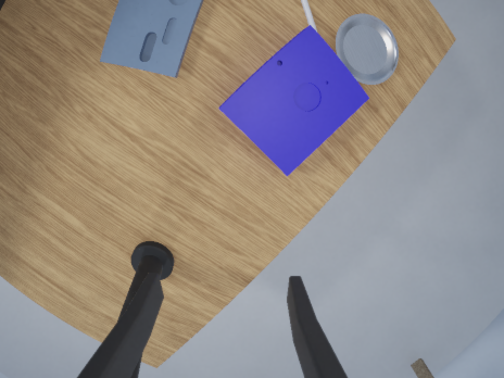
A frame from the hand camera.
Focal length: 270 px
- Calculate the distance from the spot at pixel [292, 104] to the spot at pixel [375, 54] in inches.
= 8
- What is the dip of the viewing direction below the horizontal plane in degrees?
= 68
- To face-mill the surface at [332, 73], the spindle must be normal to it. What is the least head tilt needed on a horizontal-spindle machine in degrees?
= 90
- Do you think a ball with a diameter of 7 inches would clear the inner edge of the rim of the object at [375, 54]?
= no
